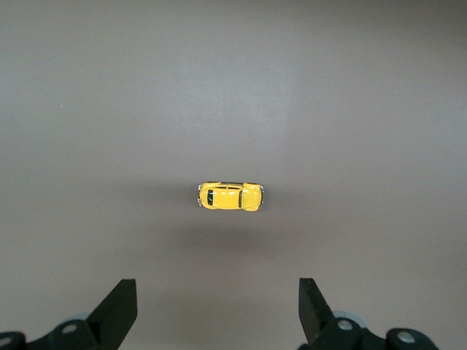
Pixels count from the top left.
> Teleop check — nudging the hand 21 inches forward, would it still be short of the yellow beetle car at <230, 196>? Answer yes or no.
No.
